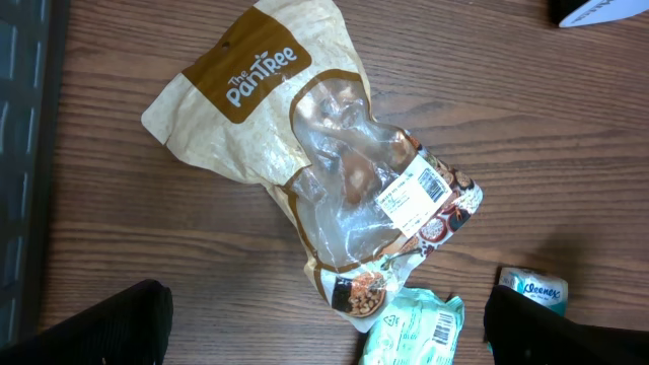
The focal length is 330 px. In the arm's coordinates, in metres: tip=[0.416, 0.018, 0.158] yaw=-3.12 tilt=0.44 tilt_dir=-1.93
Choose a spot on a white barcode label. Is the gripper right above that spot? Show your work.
White barcode label: at (417, 193)
Going straight down, the gripper lands at: (289, 221)
Offset right in the picture ~ 0.088 m
Offset up in the picture ~ 0.020 m
Picture right, in the arm's axes = (cos(yaw), sin(yaw)) = (cos(-3.12), sin(-3.12)) = (-1.000, -0.022)
Picture up, in the arm's axes = (-sin(yaw), cos(yaw)) = (0.022, -1.000)
Move = offset right * picture right + offset up * picture up = 0.088 * (-1.000, -0.022) + 0.020 * (0.022, -1.000) = (-0.088, -0.022) m
Goal = tip + move = (0.416, 0.018) + (-0.088, -0.022) = (0.328, -0.004) m
Distance to move = sqrt((-0.088)**2 + (-0.022)**2) = 0.091 m
Lined up (within 0.02 m)? 0.091 >= 0.02, so no
